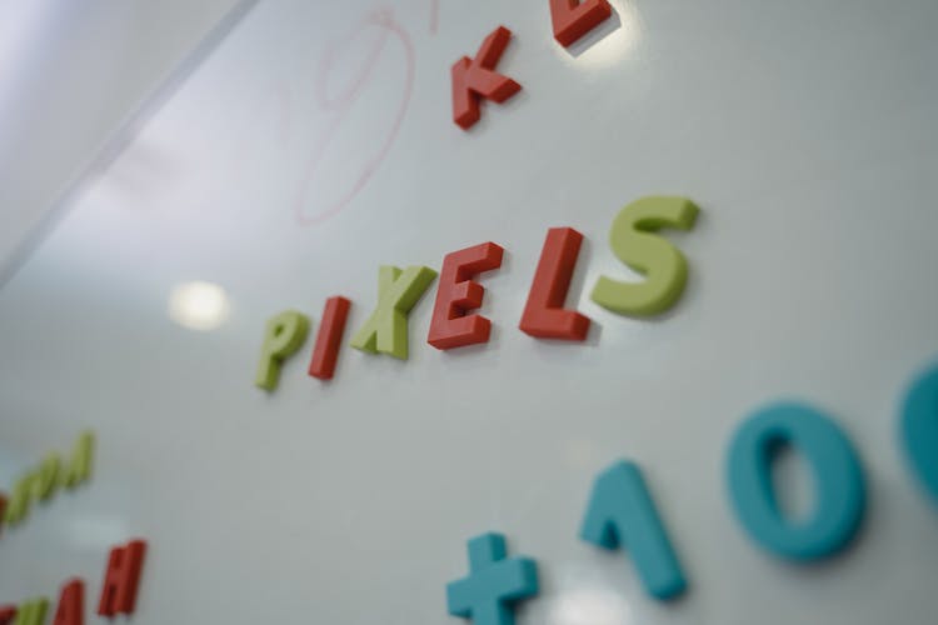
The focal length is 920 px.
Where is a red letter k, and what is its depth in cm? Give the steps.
Position in the image: (480, 79)
Edges: (459, 124), (505, 28)
Size in the image = sqrt((505 - 459)^2 + (124 - 28)^2) = 106 px
Actual size ≈ 3.8 cm
Depth = focal length * actual size / size in the image = 920 * 3.8 / 106 = 33.0 cm
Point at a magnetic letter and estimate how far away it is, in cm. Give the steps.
Position in the image: (826, 474)
Edges: (763, 409), (829, 554)
Size in the image = sqrt((829 - 763)^2 + (554 - 409)^2) = 159 px
Actual size ≈ 3.7 cm
Depth = focal length * actual size / size in the image = 920 * 3.7 / 159 = 21.4 cm
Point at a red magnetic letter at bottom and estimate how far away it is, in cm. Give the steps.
Position in the image: (554, 290)
Edges: (550, 338), (560, 228)
Size in the image = sqrt((560 - 550)^2 + (338 - 228)^2) = 110 px
Actual size ≈ 3.2 cm
Depth = focal length * actual size / size in the image = 920 * 3.2 / 110 = 26.8 cm
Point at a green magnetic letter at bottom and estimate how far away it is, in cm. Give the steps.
Position in the image: (647, 256)
Edges: (628, 314), (665, 198)
Size in the image = sqrt((665 - 628)^2 + (314 - 198)^2) = 122 px
Actual size ≈ 3.3 cm
Depth = focal length * actual size / size in the image = 920 * 3.3 / 122 = 24.9 cm
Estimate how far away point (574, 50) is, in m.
0.302
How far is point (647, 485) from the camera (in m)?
0.236
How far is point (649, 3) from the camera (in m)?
0.285
